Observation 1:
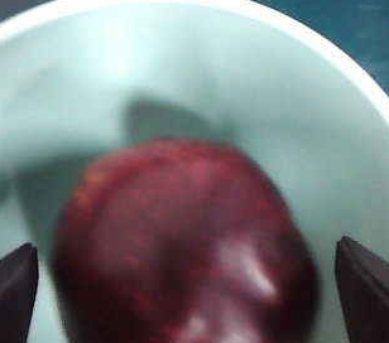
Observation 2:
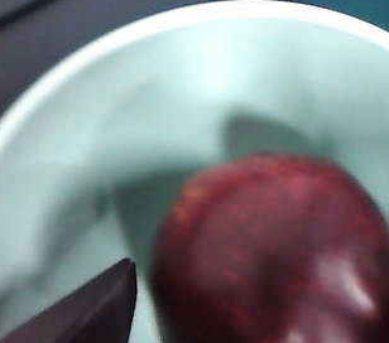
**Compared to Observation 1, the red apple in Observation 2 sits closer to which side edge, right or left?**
right

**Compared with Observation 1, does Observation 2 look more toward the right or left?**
left

